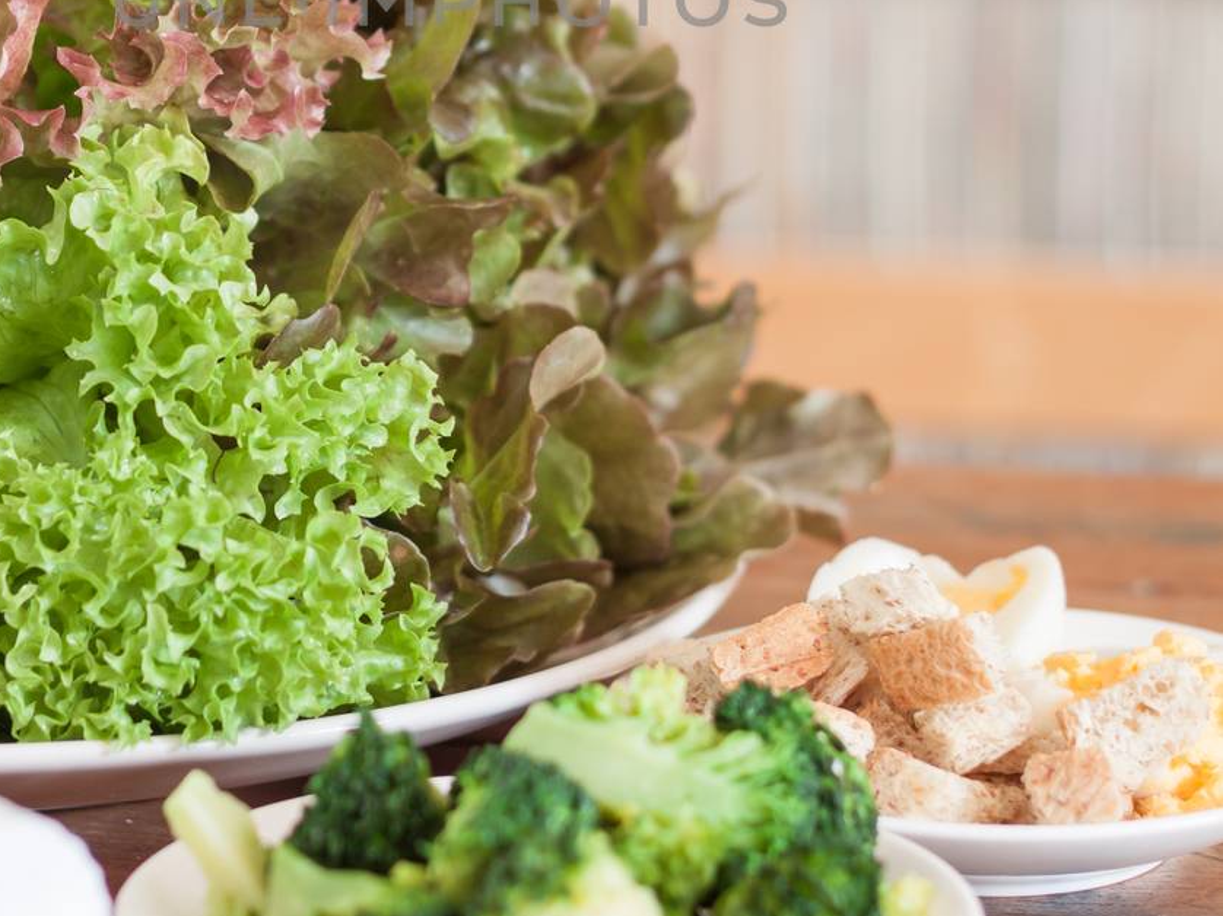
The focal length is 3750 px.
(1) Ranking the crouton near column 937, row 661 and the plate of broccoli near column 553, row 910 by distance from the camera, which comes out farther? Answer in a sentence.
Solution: Comparing the plate of broccoli near column 553, row 910 and the crouton near column 937, row 661, the more distant object is the crouton.
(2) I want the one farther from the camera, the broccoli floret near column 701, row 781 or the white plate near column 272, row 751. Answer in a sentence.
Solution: Checking the broccoli floret near column 701, row 781 against the white plate near column 272, row 751, the farther from the camera turns out to be the white plate.
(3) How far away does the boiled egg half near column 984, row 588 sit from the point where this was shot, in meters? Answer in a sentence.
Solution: The range from the camera to the boiled egg half near column 984, row 588 is 0.668m.
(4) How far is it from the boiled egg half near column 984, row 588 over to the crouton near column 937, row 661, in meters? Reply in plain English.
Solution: Straight-line distance, the boiled egg half near column 984, row 588 to the crouton near column 937, row 661: 0.078m.
